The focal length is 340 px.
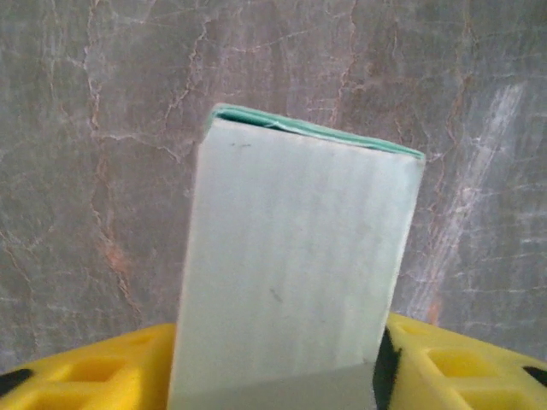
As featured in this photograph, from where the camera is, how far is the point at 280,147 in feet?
0.19

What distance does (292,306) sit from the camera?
2.49 inches

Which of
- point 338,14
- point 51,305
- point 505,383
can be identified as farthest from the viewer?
point 51,305

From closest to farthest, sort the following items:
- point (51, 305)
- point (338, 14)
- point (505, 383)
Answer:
point (505, 383) → point (338, 14) → point (51, 305)

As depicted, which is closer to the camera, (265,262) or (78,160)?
(265,262)

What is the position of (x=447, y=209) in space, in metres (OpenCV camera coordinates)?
(0.088, 0.002, 0.166)

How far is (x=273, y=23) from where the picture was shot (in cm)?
15.3

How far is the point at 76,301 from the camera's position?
0.582ft

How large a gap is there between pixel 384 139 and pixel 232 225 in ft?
0.40

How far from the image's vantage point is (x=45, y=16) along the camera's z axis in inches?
6.05

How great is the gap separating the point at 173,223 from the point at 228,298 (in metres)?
0.12

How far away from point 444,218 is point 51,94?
201 mm

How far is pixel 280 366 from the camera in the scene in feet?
0.21

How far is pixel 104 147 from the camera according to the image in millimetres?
163

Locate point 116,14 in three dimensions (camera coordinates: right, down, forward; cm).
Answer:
(-7.0, -8.8, 15.3)

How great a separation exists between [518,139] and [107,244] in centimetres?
21.0

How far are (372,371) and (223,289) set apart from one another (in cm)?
3.4

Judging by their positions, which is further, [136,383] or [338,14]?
[338,14]

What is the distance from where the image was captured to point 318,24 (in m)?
0.15

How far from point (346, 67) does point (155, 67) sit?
89mm

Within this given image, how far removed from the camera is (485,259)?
17.0cm

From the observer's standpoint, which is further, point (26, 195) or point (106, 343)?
point (26, 195)

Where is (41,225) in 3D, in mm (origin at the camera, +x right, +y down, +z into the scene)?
(-117, 10, 171)
